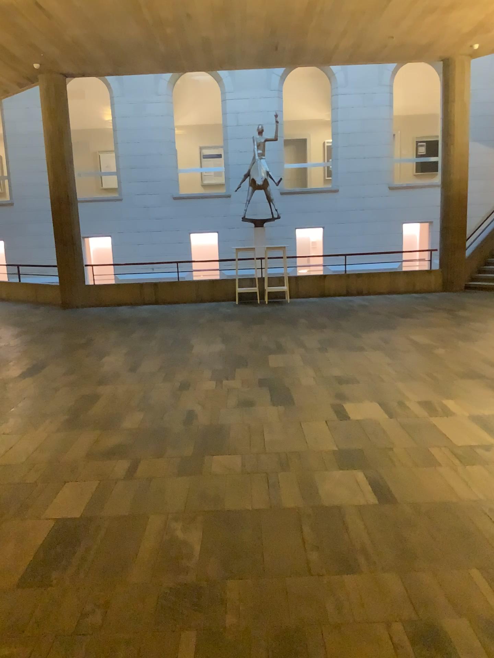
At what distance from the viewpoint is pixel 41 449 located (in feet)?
12.9

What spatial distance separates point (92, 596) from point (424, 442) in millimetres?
2449

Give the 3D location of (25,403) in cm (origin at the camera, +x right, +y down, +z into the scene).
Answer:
(-199, 74, 494)

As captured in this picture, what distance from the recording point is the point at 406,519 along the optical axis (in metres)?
2.87

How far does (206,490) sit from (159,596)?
946mm

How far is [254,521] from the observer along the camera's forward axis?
9.51 feet

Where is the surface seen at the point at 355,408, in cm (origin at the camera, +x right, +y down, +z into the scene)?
(92, 73, 458)

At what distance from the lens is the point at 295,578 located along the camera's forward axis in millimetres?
2426

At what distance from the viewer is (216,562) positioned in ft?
8.39

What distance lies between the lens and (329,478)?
337cm

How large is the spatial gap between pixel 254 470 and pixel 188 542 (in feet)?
2.87

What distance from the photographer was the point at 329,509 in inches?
118

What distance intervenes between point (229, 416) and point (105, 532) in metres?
1.84

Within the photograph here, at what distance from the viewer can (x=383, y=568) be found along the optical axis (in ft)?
8.11

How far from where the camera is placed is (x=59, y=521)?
296 centimetres

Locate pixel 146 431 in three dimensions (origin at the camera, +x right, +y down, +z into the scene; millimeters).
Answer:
(-771, 856, 4246)
